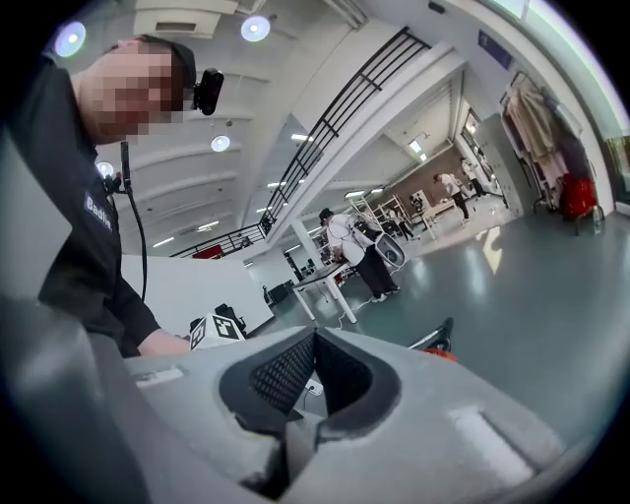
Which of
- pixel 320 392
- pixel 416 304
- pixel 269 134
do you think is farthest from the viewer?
pixel 269 134

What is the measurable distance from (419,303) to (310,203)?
3.34 m

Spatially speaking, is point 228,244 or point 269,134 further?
point 228,244

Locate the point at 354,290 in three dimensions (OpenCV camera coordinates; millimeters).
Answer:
(753, 737, 2888)

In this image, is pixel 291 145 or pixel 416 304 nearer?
pixel 416 304

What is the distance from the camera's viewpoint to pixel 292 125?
4.29m

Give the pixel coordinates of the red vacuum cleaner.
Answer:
(445, 351)

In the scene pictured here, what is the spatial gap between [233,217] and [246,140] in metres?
4.87

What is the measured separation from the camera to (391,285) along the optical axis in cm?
193.8

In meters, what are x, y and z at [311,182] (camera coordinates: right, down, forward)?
(-0.139, -1.713, 3.343)

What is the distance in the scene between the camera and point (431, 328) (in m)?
0.98

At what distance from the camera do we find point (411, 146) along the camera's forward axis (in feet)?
9.50

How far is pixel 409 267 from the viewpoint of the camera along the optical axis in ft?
8.02

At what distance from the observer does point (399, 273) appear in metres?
2.45

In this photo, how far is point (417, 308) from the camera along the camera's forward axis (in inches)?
52.02

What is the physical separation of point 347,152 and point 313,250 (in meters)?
2.84

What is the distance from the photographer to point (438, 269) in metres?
1.73

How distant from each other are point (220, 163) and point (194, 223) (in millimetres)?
3725
